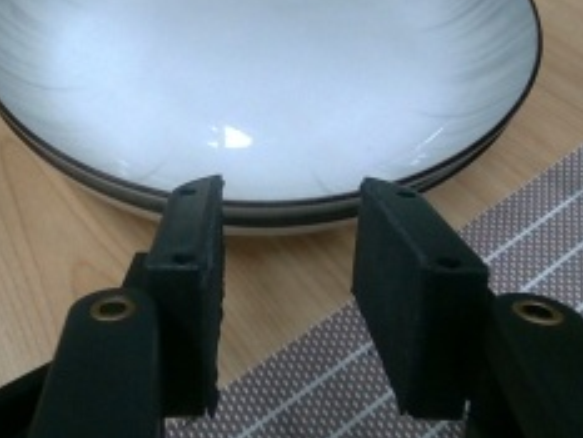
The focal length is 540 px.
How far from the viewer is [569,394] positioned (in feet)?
0.192

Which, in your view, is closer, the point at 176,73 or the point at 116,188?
the point at 116,188

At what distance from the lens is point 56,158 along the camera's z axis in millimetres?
128

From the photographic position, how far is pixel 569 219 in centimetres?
18.2

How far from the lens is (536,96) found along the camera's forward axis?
21.6 centimetres

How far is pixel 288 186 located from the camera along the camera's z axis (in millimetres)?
158

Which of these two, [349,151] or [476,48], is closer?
[349,151]

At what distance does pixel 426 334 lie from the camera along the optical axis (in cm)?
7.7

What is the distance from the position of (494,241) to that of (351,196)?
0.069 metres

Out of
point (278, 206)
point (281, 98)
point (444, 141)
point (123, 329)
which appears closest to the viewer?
point (123, 329)

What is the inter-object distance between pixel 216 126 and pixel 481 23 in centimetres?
9.9

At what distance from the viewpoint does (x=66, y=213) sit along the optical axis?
16.3 centimetres

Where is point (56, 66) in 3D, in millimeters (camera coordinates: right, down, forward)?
(-80, -52, 175)

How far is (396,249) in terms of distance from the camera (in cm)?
8.4

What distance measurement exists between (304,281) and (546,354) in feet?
0.323

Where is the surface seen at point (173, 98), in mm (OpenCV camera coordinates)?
(-40, -41, 179)

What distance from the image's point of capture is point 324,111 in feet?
0.594

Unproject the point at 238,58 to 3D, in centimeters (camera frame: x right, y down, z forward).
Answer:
(-1.9, -5.8, 19.4)

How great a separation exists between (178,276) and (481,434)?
45 millimetres

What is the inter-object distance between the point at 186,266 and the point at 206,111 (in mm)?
113

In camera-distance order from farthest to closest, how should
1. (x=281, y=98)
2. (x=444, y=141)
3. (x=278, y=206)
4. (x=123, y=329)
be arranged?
(x=281, y=98) → (x=444, y=141) → (x=278, y=206) → (x=123, y=329)

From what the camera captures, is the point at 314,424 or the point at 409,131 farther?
the point at 409,131

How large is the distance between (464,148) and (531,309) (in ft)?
0.237
